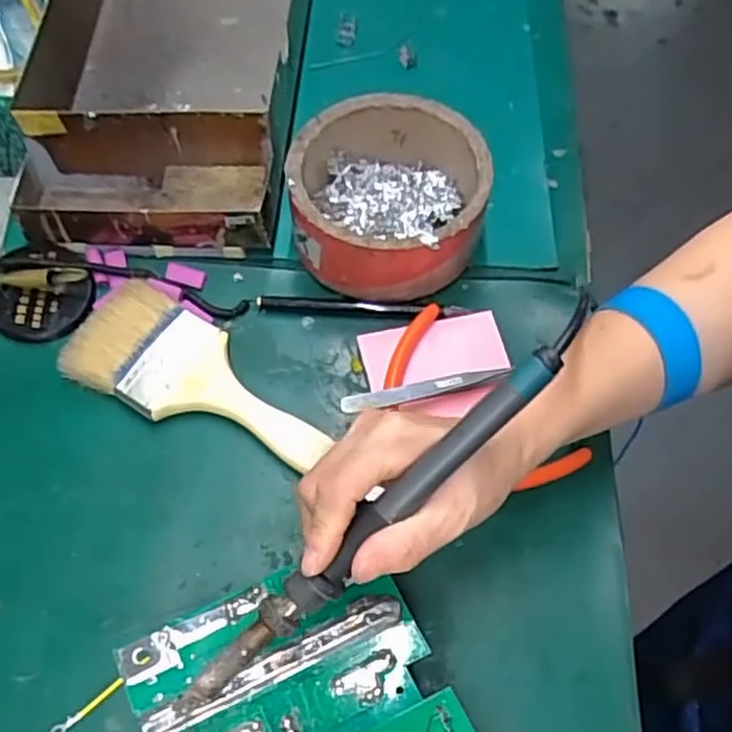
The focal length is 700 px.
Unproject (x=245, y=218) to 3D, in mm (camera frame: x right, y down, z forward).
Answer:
(-74, -85, 443)

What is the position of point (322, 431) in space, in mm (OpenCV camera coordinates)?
(-27, 41, 410)

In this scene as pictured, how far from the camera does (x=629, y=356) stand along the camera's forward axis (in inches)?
13.01

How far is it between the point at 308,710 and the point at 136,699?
7.7cm

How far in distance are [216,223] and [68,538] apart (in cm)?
20.9

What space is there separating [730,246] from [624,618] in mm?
190

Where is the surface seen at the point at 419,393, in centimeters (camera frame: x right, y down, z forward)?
(3.0, 1.8, 40.8)

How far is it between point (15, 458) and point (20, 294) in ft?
0.352

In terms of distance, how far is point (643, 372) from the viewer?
13.02 inches

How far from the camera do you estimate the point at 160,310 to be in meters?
0.437

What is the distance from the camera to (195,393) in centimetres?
41.2

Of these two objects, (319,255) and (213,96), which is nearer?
(319,255)

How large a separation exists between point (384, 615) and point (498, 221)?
11.53 inches

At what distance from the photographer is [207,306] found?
0.457m

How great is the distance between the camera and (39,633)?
1.155ft

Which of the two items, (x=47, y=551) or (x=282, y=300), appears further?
(x=282, y=300)

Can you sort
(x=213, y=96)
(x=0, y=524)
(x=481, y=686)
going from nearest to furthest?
(x=481, y=686)
(x=0, y=524)
(x=213, y=96)

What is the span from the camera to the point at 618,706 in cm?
33.8

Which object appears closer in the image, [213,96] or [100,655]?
[100,655]

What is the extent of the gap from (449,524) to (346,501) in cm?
4.4

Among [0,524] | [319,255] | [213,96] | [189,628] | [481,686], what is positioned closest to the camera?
[189,628]

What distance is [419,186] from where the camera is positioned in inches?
19.65

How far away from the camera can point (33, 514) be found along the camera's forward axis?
384mm
